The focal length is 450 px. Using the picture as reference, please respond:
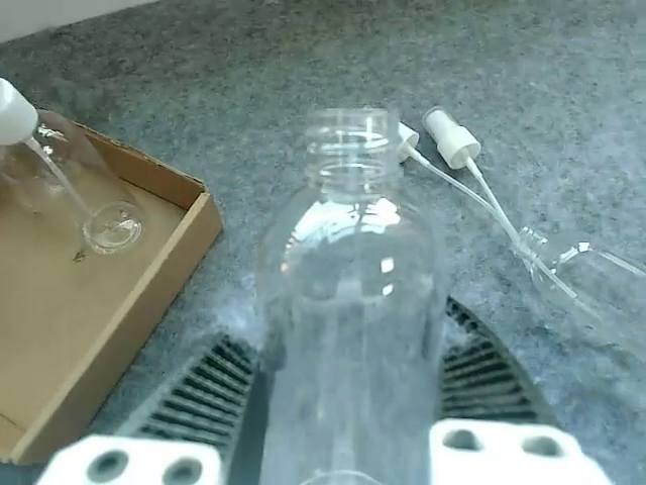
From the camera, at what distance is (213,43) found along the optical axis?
36.1 cm

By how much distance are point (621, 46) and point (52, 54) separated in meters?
0.44

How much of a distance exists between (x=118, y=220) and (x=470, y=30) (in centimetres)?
29.2

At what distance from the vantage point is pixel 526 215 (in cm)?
28.1

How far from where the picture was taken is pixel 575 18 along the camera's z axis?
35.1 cm

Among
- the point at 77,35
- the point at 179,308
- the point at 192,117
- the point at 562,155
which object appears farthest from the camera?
the point at 77,35

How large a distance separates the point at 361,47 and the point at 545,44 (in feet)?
0.45

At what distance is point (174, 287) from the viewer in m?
0.26

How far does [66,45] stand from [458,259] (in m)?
0.35

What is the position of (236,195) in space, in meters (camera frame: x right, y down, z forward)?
(-0.057, -0.030, 0.301)

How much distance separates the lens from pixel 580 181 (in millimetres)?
289

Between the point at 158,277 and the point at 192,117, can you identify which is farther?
the point at 192,117

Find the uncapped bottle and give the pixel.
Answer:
(348,302)

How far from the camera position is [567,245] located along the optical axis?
0.27 meters

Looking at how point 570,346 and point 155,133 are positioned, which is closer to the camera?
point 570,346

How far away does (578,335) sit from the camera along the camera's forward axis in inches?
9.75

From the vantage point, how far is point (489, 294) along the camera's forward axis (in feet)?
0.85

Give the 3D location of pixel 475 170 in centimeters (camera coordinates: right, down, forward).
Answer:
(9.7, -4.5, 29.0)
